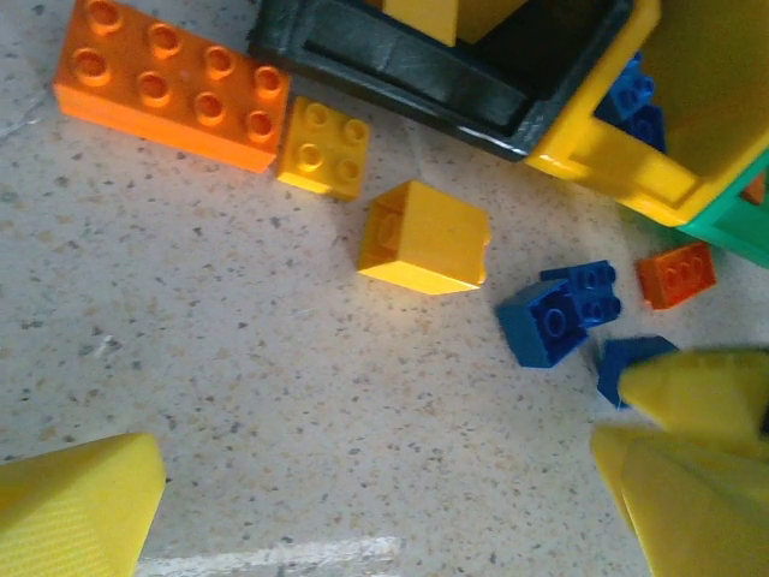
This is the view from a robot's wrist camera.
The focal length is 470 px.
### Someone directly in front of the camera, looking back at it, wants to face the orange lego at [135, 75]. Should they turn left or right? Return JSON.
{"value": "right"}

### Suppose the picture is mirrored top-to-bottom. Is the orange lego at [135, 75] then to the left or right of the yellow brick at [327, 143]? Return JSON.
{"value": "left"}

